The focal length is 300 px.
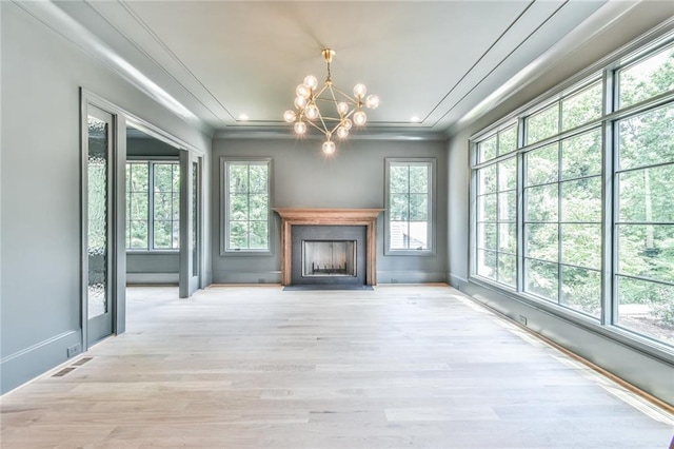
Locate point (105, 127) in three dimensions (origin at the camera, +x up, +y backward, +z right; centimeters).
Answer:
(107, -334, -254)

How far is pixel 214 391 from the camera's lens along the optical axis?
7.42 feet

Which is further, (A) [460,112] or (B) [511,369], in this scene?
(A) [460,112]

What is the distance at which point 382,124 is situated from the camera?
555 cm

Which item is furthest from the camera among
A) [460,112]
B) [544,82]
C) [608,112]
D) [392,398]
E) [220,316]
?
[460,112]

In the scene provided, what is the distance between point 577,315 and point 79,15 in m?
5.16

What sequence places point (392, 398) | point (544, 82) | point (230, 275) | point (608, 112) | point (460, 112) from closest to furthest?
1. point (392, 398)
2. point (608, 112)
3. point (544, 82)
4. point (460, 112)
5. point (230, 275)

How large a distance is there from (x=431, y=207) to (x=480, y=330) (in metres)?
3.08

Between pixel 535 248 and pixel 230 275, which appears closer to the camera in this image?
pixel 535 248

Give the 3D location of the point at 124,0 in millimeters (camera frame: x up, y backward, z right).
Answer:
(1754, -2379, -1663)

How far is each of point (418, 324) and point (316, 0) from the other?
3.51 metres

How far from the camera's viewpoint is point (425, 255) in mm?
6180

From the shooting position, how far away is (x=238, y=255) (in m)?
6.07

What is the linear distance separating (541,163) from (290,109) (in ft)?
11.5

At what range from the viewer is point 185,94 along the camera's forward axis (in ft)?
13.8

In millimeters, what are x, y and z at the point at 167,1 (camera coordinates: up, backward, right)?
(1757, -2395, -1334)

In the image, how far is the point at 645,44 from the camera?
228cm

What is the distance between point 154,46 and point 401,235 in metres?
4.90

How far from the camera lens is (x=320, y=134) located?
233 inches

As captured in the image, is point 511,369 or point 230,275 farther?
point 230,275

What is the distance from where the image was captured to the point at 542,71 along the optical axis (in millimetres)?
3336

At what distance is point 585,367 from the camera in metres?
2.65

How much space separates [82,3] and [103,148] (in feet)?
4.56
